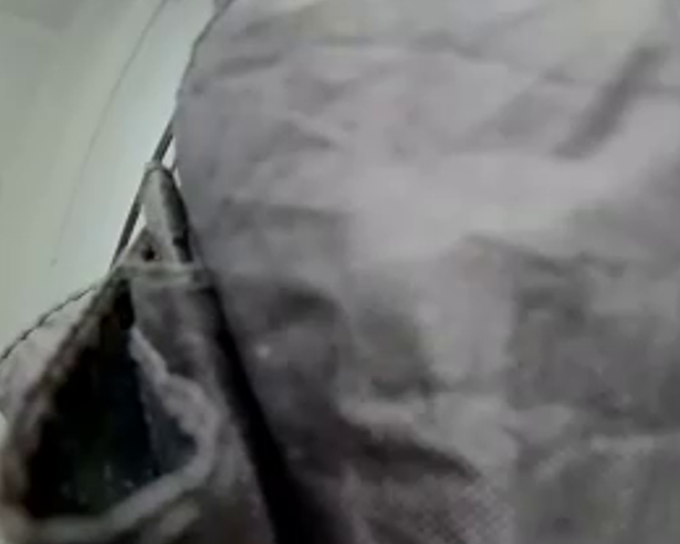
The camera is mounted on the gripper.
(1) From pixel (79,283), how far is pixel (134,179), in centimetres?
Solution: about 113.5cm
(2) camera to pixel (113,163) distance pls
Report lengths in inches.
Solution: about 135.9in
